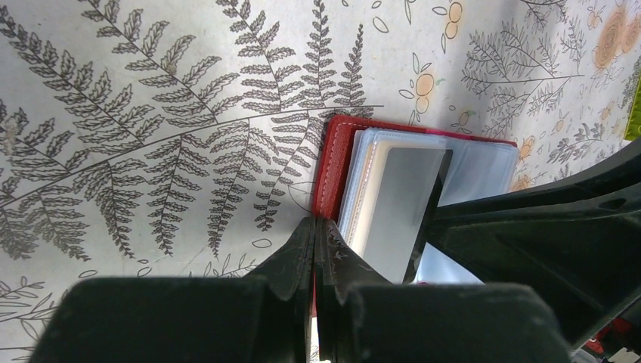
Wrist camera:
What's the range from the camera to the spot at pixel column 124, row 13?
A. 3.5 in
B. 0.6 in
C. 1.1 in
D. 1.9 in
A. 3.5 in
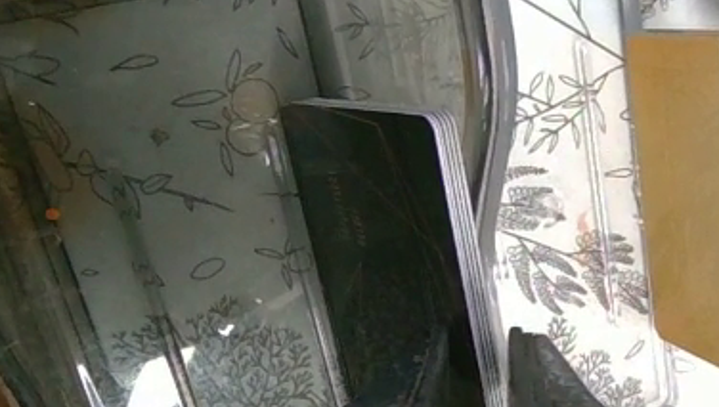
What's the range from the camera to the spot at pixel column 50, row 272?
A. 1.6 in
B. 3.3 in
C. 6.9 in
C. 6.9 in
